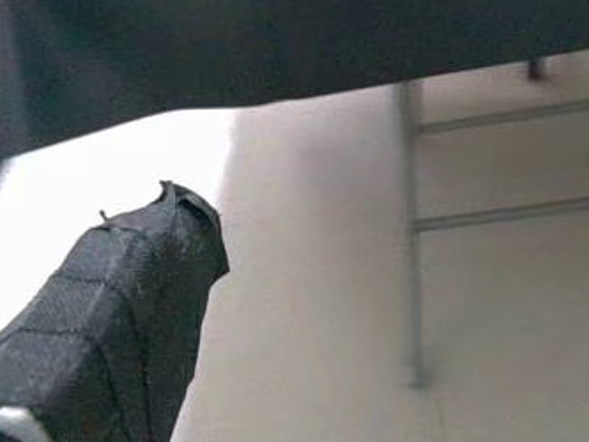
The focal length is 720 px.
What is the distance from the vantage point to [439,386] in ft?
3.303

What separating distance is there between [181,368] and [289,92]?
0.386m

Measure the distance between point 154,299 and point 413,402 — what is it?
96.3cm

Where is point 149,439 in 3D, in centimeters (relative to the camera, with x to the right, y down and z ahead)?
(-1.5, 2.3, 8.4)

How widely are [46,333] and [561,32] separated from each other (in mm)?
423

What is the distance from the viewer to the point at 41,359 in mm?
71

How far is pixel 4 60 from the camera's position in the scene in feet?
1.482

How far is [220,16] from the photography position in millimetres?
449

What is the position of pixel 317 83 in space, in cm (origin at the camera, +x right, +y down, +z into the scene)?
(1.5, -8.6, 46.2)

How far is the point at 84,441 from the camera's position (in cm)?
7.2

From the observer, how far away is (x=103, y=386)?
0.244ft

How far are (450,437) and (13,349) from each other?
94.5cm

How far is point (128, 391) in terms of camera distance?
0.258 ft

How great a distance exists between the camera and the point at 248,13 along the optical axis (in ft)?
1.462

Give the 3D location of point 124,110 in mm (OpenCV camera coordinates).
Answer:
(-107, -71, 485)

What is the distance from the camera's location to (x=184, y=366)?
0.313ft

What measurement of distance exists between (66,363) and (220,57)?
0.408 metres
